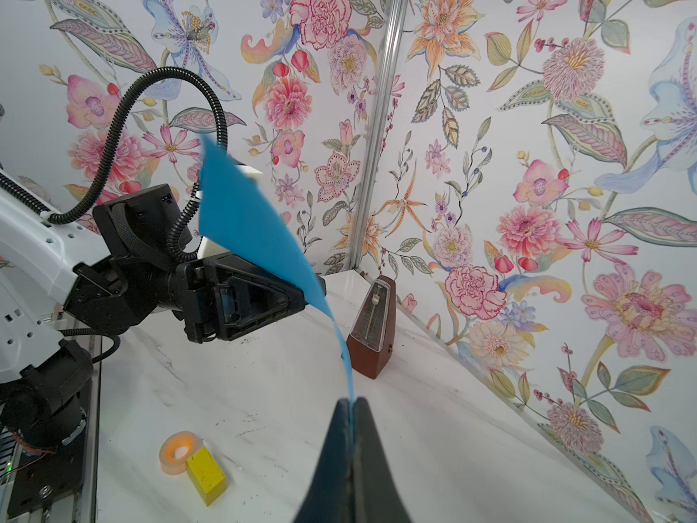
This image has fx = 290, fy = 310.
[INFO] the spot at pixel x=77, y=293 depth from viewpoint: 11 in
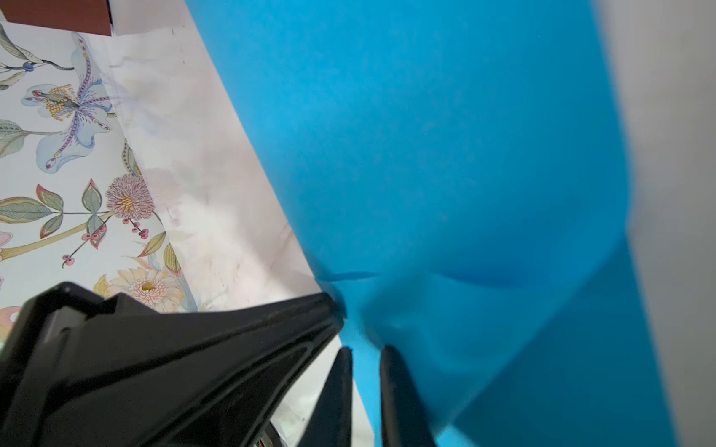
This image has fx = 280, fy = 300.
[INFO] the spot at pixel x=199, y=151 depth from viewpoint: 7 in
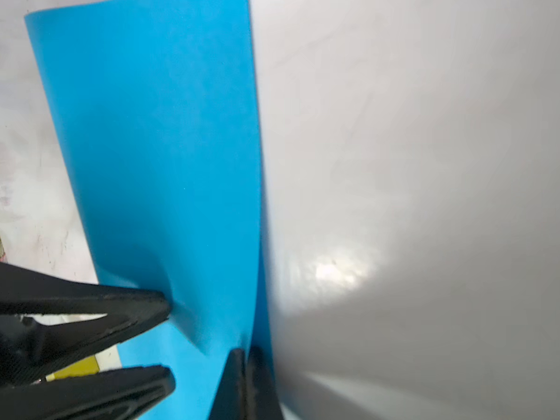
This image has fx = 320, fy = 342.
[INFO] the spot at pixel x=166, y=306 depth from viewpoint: 5 in
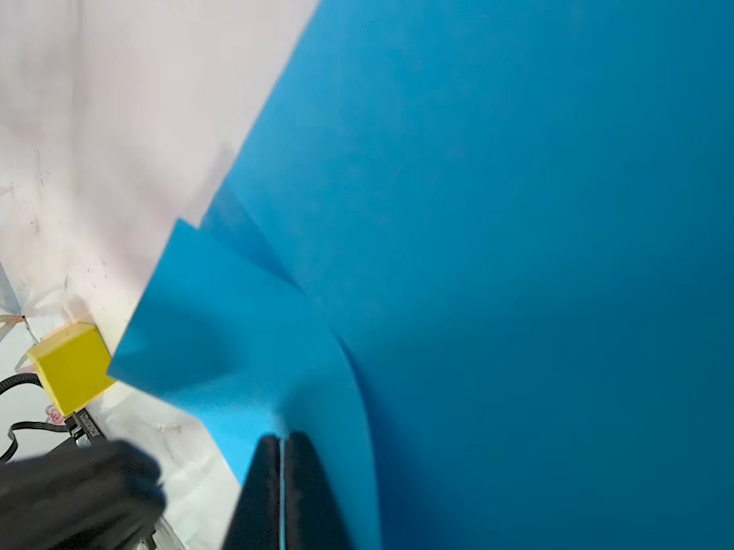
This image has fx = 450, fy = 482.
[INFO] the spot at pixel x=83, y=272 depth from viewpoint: 7 in
